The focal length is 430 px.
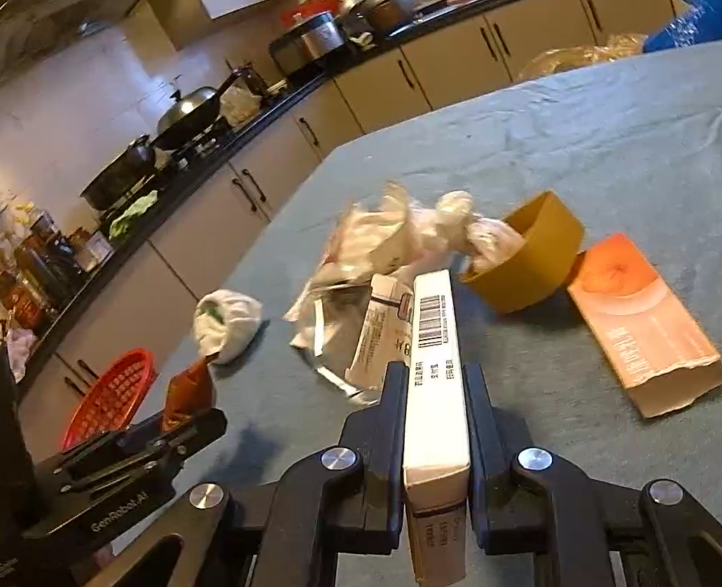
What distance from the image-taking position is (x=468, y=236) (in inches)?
9.56

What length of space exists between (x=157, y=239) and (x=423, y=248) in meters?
1.02

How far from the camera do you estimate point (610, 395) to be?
0.17 meters

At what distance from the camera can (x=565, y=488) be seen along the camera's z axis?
0.209 feet

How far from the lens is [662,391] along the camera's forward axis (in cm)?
14.3

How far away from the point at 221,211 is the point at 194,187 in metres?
0.12

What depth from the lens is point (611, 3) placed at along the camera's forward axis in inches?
41.27

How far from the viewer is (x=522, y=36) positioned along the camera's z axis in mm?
1284

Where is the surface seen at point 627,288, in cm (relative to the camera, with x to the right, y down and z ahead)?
(13.0, -0.1, 18.3)

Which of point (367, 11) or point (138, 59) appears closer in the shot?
point (138, 59)

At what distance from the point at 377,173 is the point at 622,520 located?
1.687 feet

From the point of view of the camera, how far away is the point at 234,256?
126.6cm

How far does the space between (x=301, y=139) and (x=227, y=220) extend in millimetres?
498

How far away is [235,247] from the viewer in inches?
49.95

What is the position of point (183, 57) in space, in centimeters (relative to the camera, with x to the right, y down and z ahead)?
(-88.4, -107.6, 169.0)

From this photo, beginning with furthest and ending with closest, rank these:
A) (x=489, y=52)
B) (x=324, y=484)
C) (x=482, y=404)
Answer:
(x=489, y=52)
(x=482, y=404)
(x=324, y=484)

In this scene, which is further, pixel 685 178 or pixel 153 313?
pixel 153 313

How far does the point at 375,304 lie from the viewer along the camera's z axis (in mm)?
179

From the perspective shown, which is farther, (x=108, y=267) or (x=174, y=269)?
(x=174, y=269)

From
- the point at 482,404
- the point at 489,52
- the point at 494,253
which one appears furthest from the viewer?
the point at 489,52

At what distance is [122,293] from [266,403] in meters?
0.84

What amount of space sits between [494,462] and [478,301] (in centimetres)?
20.2

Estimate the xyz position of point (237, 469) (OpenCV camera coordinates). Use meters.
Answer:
(-0.087, 0.120, 0.268)
